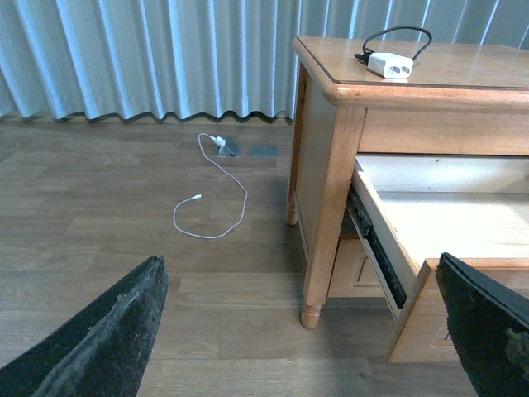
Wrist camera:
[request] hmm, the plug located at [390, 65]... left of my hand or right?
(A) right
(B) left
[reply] A
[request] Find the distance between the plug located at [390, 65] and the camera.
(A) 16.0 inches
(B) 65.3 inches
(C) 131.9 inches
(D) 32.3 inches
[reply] A
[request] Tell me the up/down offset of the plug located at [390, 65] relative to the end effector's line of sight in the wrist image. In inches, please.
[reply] 0.5 inches up
